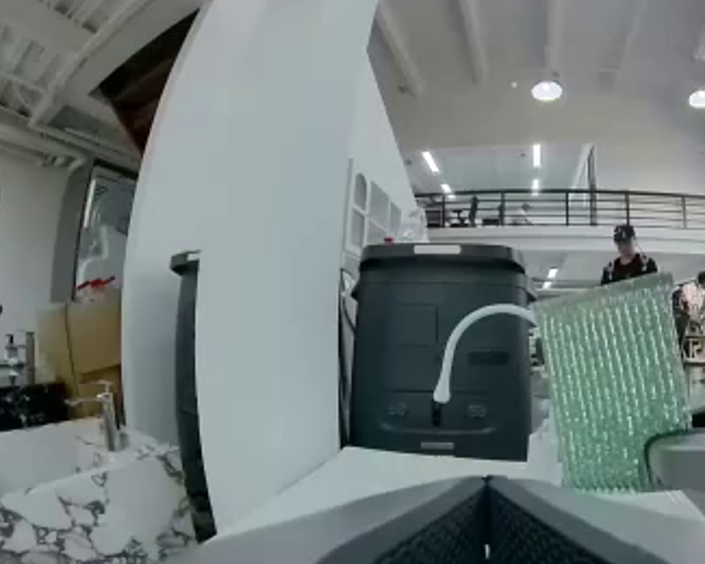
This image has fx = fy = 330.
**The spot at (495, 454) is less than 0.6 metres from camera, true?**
No.

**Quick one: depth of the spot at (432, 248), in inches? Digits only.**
35

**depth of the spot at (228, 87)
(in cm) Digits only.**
80

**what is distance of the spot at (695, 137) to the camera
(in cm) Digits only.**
363

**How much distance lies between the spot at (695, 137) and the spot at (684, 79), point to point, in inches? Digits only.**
54

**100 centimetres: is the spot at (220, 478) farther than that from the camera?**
No.

